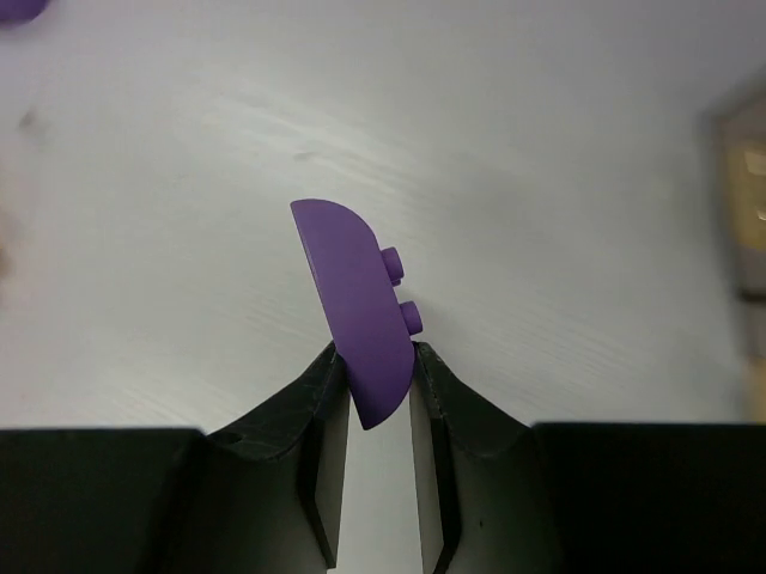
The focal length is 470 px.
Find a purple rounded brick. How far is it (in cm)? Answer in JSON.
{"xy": [354, 274], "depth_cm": 12.4}
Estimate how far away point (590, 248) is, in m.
0.20
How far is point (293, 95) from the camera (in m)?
0.21
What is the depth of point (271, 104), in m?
0.21
